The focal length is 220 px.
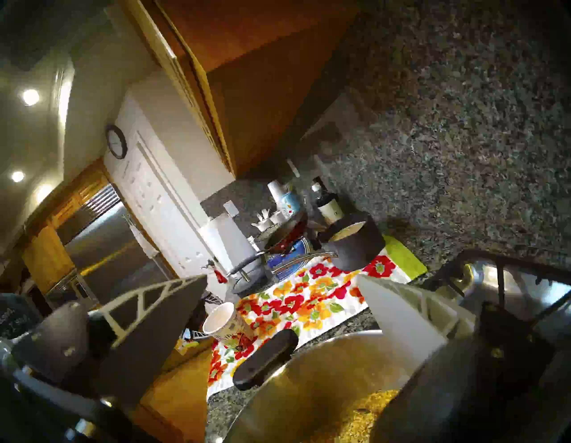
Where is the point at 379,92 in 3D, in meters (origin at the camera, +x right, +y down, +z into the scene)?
(0.187, -0.246, 0.387)

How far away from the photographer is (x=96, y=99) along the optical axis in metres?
1.293

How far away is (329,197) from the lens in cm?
76.4

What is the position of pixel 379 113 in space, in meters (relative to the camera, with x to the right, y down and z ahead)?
(0.202, -0.220, 0.423)

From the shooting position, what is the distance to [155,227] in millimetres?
2012

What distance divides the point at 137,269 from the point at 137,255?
6.00 inches

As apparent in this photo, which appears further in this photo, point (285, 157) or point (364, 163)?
point (285, 157)

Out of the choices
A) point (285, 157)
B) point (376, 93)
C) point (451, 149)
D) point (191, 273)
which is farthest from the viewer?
point (191, 273)

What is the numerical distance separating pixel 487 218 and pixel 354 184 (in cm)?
41.3

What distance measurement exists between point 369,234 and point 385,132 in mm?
227

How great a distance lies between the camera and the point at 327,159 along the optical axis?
763 millimetres

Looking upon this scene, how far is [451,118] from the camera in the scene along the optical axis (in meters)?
0.289

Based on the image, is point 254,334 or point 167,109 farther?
point 167,109

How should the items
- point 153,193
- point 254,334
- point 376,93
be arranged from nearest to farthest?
point 376,93 < point 254,334 < point 153,193

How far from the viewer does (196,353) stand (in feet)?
7.503

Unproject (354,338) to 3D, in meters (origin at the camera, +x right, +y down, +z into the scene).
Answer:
(0.066, 0.106, 0.185)

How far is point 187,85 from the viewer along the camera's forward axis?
1.205ft

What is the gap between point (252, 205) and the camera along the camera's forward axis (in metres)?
1.591

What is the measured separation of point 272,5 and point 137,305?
40.7 centimetres

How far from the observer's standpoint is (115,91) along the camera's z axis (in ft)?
4.478

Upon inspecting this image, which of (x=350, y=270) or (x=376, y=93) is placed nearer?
(x=376, y=93)

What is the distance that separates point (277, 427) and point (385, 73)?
525 mm

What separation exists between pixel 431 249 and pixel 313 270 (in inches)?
12.50
